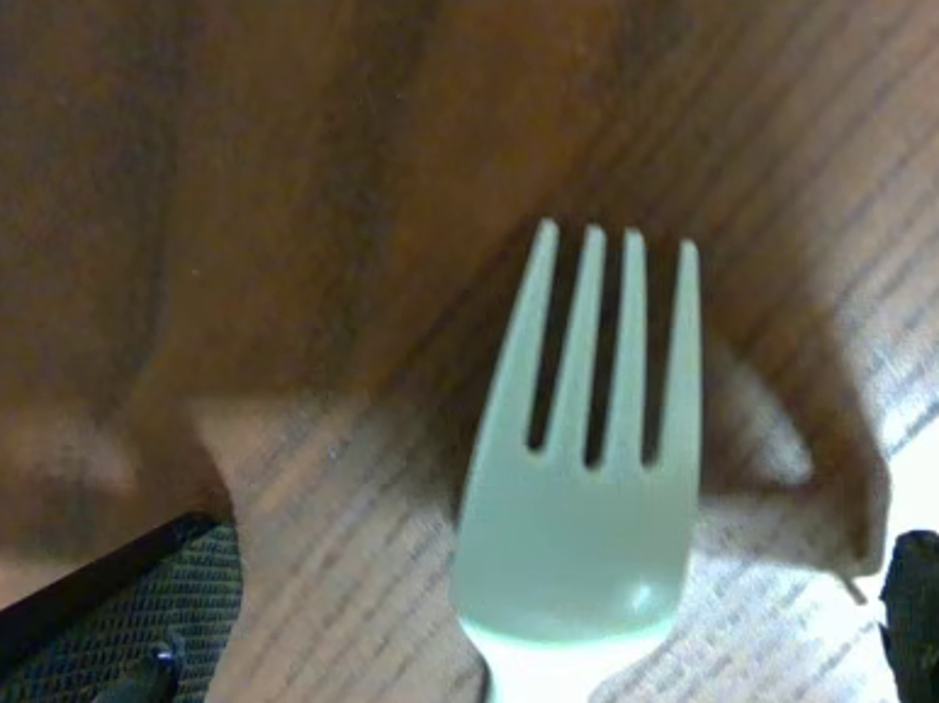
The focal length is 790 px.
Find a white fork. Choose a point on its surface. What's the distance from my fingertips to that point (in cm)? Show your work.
Where the fingertips would meet: at (553, 586), depth ~ 9.5 cm
White fork: at (575, 531), depth ~ 8.5 cm
Ahead = object depth - fingertip depth = 8.5 - 9.5 = -1.0 cm
Right of the fingertips ~ 0.2 cm
Down from the fingertips ~ -1.0 cm
Total distance = sqrt(ahead**2 + right**2 + down**2) = sqrt((-1.0)**2 + 0.2**2 + (-1.0)**2) = 1.4 cm
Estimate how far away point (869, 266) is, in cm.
8.7
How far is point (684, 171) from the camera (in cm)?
8.3
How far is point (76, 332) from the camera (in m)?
0.087
